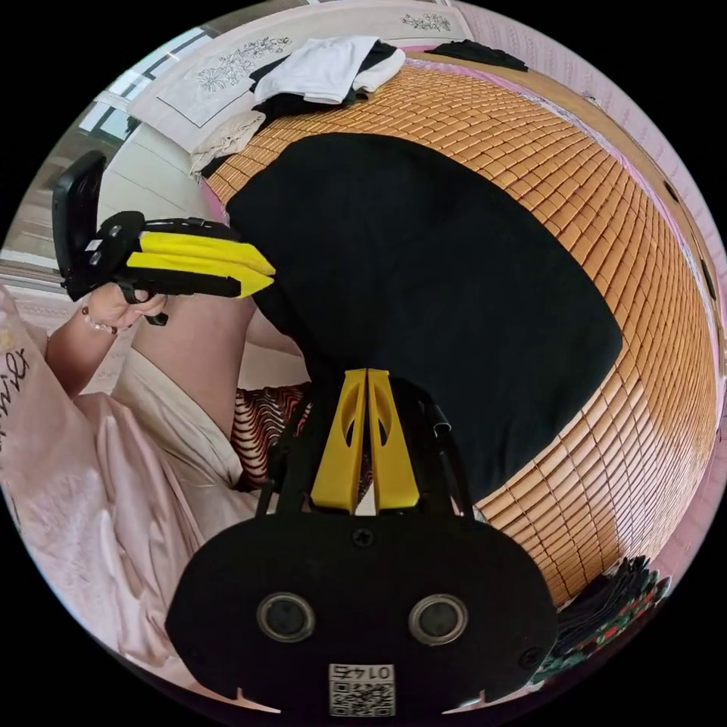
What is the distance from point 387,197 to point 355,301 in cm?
13.0

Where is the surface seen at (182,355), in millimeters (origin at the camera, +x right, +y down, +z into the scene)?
(-252, -22, 229)

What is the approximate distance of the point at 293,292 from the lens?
8.37 inches

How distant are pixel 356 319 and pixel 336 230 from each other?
0.11 m

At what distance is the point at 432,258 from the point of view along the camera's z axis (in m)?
0.19

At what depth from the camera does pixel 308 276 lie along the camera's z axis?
8.19 inches

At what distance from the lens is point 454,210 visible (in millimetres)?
177

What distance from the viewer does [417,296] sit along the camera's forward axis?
0.18 m

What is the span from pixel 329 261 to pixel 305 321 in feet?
0.22

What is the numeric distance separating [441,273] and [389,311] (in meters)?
0.06

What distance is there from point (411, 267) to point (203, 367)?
28.5 centimetres

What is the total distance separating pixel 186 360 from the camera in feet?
0.75

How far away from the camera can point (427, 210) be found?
7.16 inches

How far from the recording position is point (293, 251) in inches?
8.40

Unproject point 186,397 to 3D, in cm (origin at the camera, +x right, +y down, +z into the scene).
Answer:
(-23.0, 3.4, 21.5)

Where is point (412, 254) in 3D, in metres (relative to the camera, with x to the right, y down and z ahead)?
(0.047, -0.116, 0.190)

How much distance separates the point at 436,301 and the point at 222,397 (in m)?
0.29

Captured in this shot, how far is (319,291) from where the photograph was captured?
206 mm
